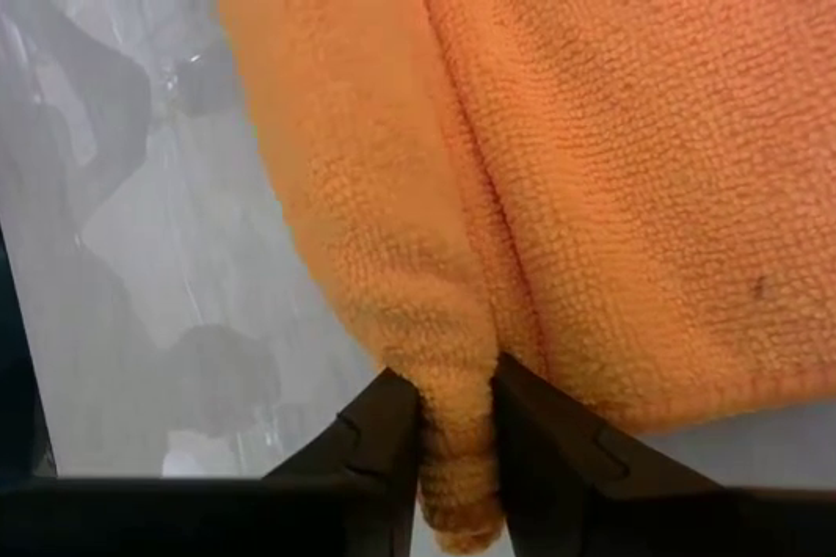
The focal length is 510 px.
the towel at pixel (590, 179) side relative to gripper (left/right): right
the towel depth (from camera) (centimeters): 9.4
